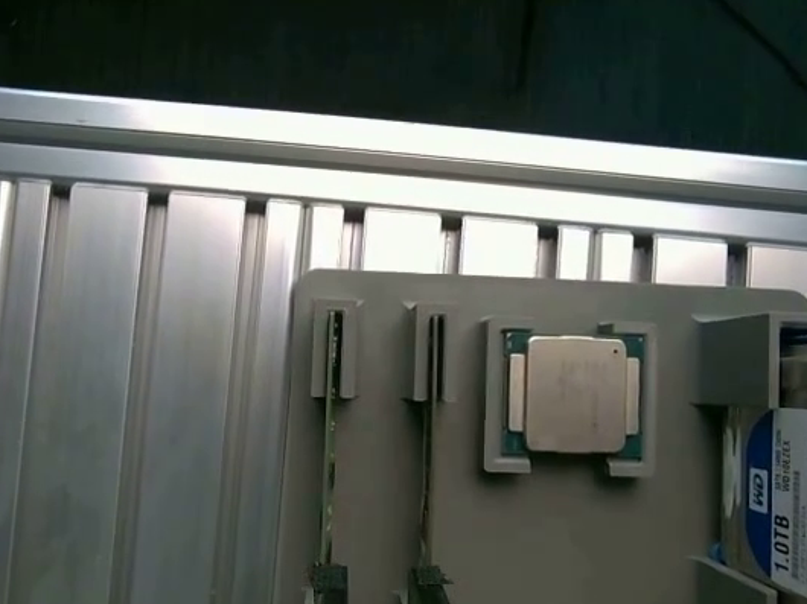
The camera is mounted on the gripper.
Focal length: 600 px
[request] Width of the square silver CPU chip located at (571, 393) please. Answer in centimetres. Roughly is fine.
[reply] About 4 centimetres across.
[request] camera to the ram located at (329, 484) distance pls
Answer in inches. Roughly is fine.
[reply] Close to 9 inches.
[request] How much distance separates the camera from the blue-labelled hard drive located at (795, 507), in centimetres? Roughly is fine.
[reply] Somewhere near 19 centimetres.
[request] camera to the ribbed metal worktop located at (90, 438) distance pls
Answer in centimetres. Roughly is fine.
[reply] Estimated at 24 centimetres.
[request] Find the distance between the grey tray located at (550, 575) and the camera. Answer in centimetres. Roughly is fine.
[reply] 23 centimetres, roughly.
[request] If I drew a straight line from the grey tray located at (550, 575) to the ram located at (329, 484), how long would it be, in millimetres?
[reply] Around 95 millimetres, point to point.
